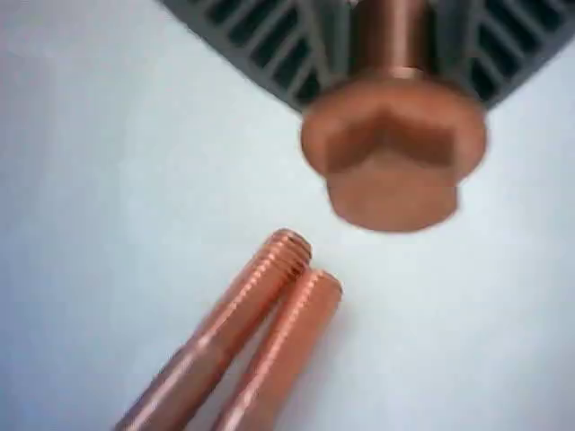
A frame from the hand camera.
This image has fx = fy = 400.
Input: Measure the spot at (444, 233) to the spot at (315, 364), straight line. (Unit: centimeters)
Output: 10.4
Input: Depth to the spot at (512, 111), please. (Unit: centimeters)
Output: 17.2
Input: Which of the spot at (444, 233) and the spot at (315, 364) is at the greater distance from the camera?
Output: spot at (315, 364)
